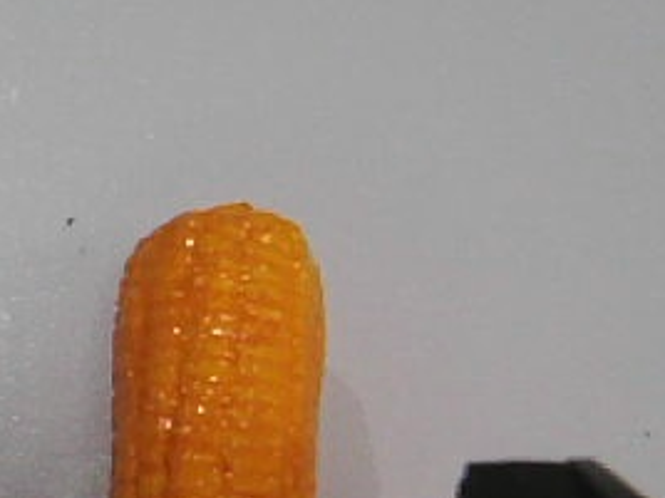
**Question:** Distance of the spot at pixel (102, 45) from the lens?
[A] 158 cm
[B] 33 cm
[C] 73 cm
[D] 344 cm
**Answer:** B

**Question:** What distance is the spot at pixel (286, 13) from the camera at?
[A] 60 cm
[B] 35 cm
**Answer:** B

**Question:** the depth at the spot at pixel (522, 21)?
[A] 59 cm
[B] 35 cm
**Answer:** B

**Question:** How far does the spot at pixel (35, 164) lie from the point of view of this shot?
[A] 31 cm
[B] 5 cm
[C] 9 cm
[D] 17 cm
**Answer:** A

